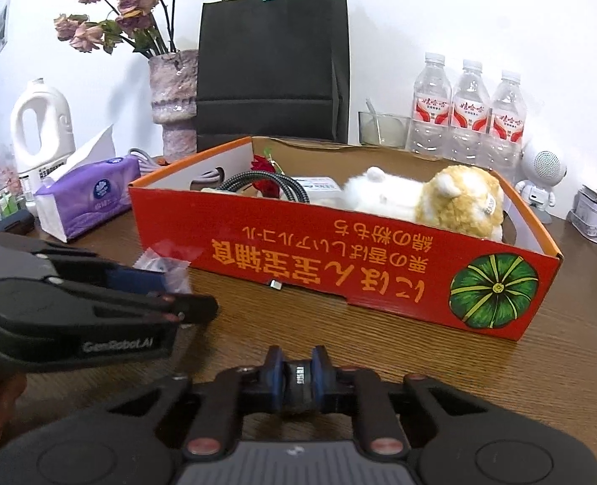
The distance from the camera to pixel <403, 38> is 0.430 meters.
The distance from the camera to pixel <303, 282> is 0.215 meters.
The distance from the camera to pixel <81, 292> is 0.112 meters.
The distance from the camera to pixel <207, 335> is 0.185 meters.
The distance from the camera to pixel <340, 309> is 0.208 meters.
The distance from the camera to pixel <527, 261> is 0.146 meters.
